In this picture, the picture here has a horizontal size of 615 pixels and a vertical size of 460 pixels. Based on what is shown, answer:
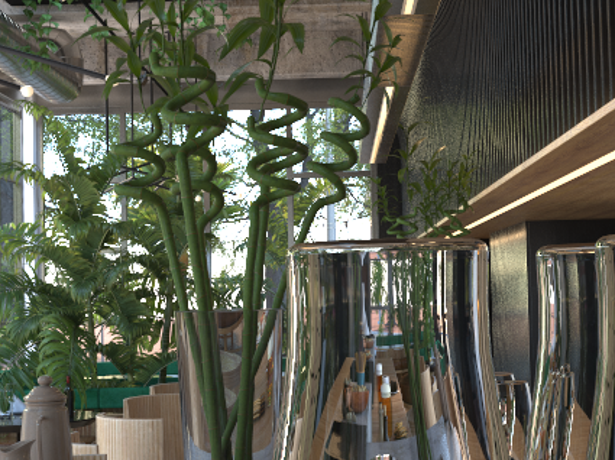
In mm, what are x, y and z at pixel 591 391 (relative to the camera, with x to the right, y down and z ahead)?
(123, 70, 558)

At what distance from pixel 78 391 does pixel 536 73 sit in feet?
21.6

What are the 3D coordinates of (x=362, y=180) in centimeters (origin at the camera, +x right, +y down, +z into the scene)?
(63, -58, 1487)

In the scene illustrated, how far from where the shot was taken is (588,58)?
3.62 meters

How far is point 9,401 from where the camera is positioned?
29.1 ft

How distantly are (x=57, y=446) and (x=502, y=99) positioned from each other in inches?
131

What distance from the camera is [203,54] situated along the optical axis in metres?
14.1

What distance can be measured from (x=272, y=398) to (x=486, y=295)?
184cm

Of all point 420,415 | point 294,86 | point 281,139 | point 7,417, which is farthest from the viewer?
point 294,86

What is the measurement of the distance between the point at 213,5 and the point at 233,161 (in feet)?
16.1

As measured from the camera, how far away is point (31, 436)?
2678mm

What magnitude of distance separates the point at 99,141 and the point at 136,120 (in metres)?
0.50

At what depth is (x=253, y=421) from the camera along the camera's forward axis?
2.27 metres

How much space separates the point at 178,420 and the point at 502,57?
7.65 feet

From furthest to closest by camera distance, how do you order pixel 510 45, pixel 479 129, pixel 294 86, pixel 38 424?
pixel 294 86 → pixel 479 129 → pixel 510 45 → pixel 38 424

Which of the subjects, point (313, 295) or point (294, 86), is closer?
point (313, 295)

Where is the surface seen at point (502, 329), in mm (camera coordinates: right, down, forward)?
(1489, 755, 9797)

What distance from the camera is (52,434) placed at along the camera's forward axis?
2.68m

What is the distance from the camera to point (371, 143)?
6290 mm

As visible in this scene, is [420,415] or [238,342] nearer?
[420,415]

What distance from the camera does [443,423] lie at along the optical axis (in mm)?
457

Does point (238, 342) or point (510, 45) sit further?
point (510, 45)

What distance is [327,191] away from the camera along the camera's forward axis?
14.9m
